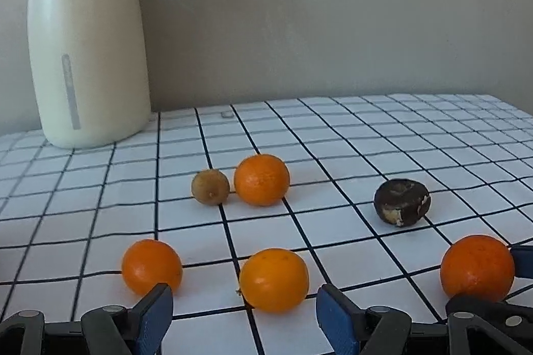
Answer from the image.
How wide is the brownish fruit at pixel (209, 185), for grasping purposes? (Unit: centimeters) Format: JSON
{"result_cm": 2.8}

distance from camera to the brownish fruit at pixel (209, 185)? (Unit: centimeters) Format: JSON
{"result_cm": 27.1}

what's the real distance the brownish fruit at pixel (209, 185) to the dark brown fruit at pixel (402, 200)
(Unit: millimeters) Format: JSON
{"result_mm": 134}

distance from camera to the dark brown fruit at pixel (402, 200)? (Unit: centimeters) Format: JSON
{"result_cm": 23.9}

